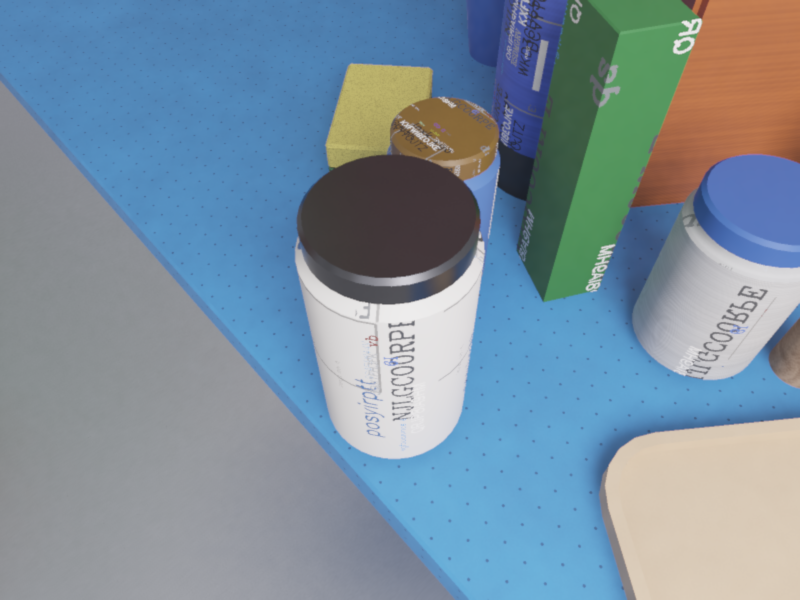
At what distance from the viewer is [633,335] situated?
38.3 cm

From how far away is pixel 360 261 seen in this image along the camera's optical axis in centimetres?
22.3

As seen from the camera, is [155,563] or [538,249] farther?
[155,563]

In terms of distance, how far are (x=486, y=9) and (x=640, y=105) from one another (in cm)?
28.1

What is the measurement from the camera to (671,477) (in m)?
0.325

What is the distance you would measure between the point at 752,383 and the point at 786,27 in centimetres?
20.3

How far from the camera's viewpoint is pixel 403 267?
221mm

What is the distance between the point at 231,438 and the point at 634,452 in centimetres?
114.6

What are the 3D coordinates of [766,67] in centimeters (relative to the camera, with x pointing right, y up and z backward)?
(21.9, 13.9, -36.9)

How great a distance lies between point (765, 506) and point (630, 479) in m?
0.067

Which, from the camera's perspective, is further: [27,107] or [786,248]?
[27,107]

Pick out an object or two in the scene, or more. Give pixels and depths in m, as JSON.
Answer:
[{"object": "sponge", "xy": [372, 108], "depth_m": 0.482}, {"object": "jar", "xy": [725, 269], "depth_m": 0.293}]

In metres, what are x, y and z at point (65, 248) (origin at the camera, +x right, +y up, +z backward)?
(-0.909, 0.140, -1.682)

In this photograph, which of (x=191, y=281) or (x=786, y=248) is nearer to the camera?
(x=786, y=248)

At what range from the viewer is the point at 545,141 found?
34.4 centimetres

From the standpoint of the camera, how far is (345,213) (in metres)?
0.238

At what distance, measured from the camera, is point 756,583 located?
293 mm

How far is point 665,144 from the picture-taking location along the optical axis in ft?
1.337
